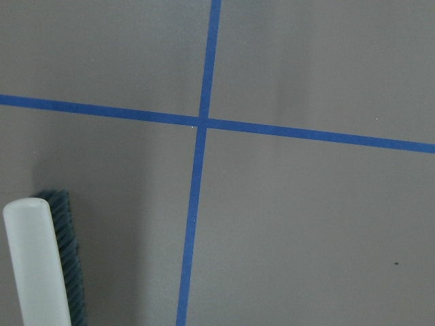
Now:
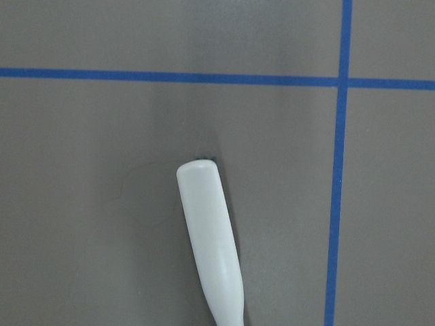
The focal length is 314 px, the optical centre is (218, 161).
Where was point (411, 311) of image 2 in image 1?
out of view
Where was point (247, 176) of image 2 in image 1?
[100, 211]
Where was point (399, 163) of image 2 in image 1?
[253, 205]
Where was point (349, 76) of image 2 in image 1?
[209, 116]
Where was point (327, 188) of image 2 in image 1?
[181, 227]
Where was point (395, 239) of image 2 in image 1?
[246, 280]
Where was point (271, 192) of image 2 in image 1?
[124, 229]
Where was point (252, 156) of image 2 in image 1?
[106, 191]
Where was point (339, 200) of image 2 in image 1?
[193, 240]
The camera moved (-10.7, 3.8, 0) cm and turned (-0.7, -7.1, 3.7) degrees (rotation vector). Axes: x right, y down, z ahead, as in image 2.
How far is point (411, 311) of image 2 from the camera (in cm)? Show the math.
In image 1: out of view, so can't triangulate
Depth by eye ≈ 33.2 cm
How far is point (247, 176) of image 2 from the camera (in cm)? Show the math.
In image 1: (100, 211)
Lens distortion: small
With the camera's turn undone = (100, 211) rotated by (0.7, 7.1, -3.7) degrees = (146, 211)
Parallax in x = 146 - 247 = -101 px
Pixels from centre = 146 - 218 = -72 px
Depth = (focal length × move right - pixels from centre × move ahead) / parallax = (314 × (-10.7) - (-72) × 0) / (-101) = (-3359.8 - 0) / (-101) = -3359.8 / (-101) = 33.3 cm
